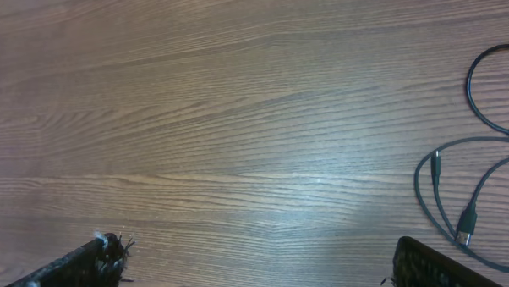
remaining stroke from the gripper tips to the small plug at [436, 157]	234 millimeters
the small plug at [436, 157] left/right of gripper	Right
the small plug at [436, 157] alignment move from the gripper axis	Right: 215 millimeters, down: 81 millimeters
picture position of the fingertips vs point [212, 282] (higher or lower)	Higher
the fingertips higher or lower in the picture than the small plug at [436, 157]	Lower
